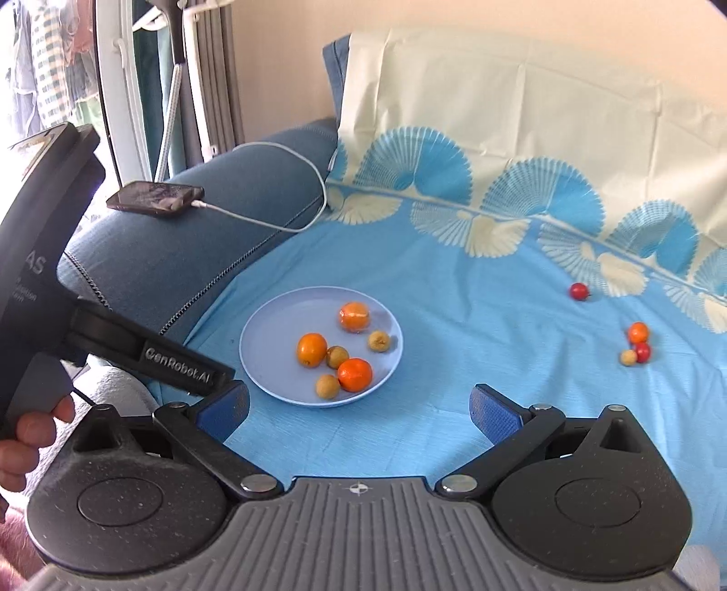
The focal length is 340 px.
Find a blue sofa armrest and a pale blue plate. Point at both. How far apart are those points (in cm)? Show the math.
Blue sofa armrest: pixel (182, 254), depth ~ 40.2 cm
Pale blue plate: pixel (268, 364), depth ~ 39.1 cm
Difference in the image plane ~ 18.5 cm
Depth difference = 40.2 - 39.1 = 1.1 cm
Distance = sqrt(difference in the image plane**2 + depth difference**2) = sqrt(18.5**2 + 1.1**2) = 18.5 cm
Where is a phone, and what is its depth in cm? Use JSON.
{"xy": [155, 197], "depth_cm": 40.4}
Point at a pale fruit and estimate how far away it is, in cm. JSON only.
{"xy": [629, 358], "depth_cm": 37.4}
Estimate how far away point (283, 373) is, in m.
0.38
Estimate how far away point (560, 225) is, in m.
0.58
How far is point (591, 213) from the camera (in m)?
0.55
